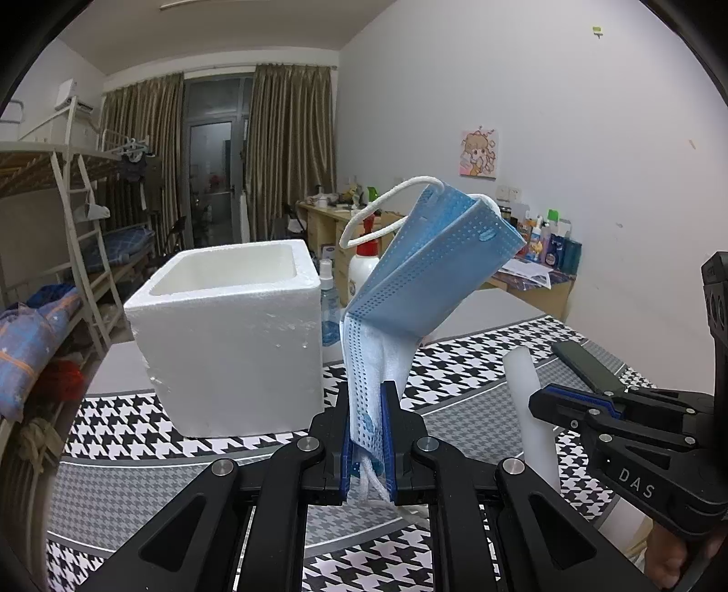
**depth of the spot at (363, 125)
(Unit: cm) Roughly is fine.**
Looks like 253cm.

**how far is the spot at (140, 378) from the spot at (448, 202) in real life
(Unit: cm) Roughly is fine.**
My estimate is 45cm.

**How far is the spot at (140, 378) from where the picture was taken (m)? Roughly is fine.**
Approximately 0.31m.

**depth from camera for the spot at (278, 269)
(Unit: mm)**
The camera is 348mm from the spot at (278, 269).

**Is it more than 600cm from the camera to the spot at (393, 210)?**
no

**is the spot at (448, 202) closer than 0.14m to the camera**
yes

